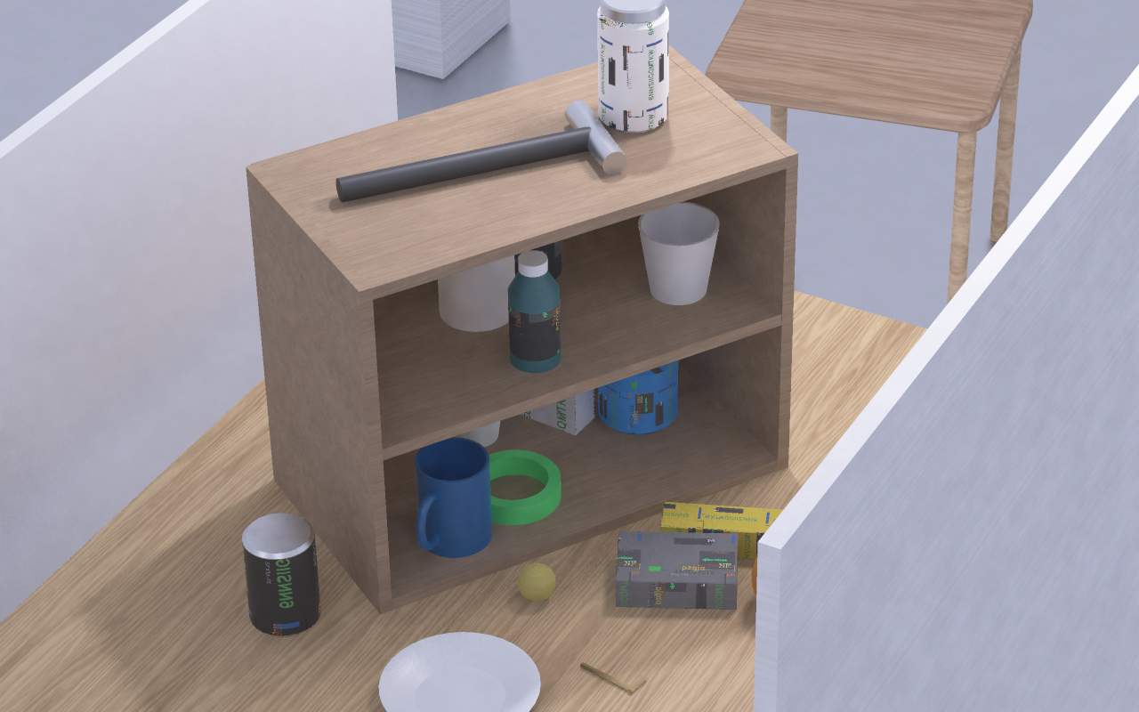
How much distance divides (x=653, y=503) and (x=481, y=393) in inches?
10.67

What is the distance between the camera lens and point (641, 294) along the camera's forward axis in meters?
3.305

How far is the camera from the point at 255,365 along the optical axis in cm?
372.1

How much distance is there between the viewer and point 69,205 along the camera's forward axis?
327.7cm

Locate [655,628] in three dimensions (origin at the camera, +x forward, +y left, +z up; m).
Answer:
(3.177, -0.088, -0.281)

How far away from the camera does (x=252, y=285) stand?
12.012 feet

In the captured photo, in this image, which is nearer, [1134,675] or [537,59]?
[1134,675]

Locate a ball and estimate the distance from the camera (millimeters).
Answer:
[537, 581], 3190 millimeters

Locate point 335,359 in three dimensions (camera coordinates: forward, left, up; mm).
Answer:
(3087, 234, -3)

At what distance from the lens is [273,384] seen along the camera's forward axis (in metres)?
3.291

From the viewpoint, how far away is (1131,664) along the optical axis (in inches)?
142.78

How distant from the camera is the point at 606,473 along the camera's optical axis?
3.370 metres

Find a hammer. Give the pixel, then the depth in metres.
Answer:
(494, 158), 3.127 metres

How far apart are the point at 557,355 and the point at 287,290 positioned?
0.286m

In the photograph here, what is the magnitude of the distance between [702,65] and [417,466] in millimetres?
2517

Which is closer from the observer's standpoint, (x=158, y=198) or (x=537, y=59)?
(x=158, y=198)

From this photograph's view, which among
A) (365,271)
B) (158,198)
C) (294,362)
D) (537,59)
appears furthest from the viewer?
(537,59)

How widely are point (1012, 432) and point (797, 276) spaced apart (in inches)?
84.84

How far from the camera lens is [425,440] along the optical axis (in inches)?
122.43
